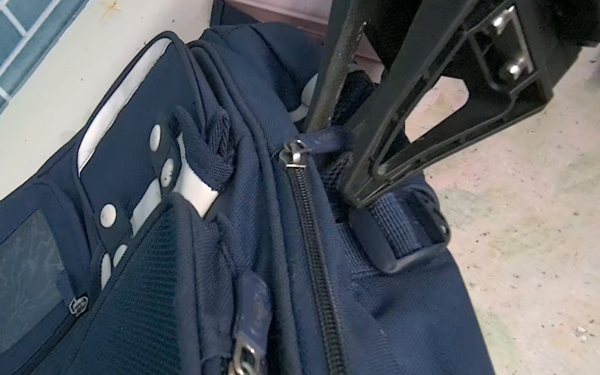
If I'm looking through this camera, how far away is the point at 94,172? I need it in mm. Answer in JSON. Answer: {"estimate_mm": 258}
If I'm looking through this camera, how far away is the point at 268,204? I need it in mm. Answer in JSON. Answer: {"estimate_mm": 142}
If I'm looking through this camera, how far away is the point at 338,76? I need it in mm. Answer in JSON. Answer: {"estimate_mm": 185}
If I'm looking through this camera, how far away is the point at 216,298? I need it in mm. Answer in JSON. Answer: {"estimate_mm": 112}
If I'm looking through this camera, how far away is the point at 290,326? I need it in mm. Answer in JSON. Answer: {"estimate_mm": 110}
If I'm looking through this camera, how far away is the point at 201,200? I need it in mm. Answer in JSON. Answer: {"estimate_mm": 153}
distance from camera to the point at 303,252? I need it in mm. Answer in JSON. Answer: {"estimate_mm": 129}
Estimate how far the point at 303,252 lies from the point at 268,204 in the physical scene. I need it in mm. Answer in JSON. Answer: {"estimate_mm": 22}
